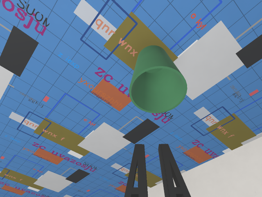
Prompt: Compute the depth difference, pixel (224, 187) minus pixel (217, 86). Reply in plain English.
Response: Roughly 23.5 cm.

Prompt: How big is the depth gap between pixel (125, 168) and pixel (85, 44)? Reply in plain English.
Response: 24.6 cm more distance.

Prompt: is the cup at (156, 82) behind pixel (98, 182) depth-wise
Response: No

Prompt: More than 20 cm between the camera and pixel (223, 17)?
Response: Yes

